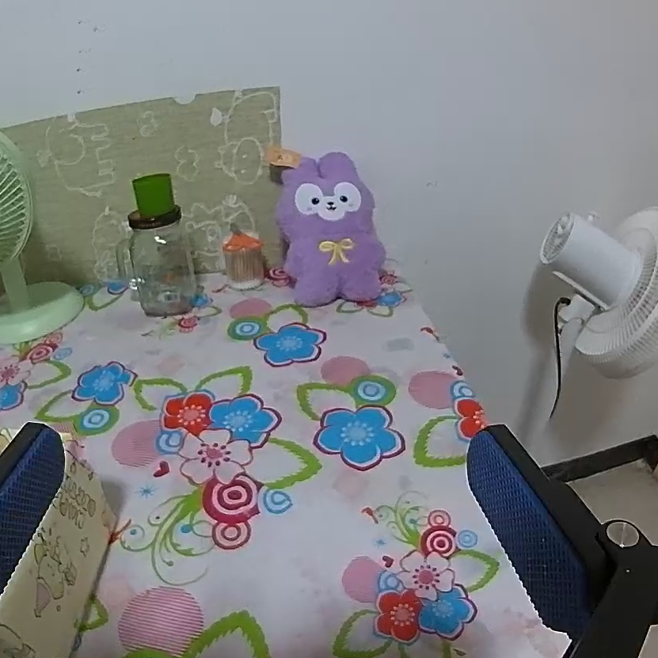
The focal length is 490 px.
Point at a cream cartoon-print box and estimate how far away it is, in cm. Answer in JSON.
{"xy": [41, 610], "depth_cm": 21.3}
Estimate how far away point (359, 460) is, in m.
0.40
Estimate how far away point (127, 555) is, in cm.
32.1
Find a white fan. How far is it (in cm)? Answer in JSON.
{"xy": [635, 280], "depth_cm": 59.2}
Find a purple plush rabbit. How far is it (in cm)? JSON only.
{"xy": [336, 256], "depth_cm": 63.9}
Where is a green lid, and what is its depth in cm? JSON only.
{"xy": [151, 191], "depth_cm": 61.2}
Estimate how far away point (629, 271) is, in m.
0.60
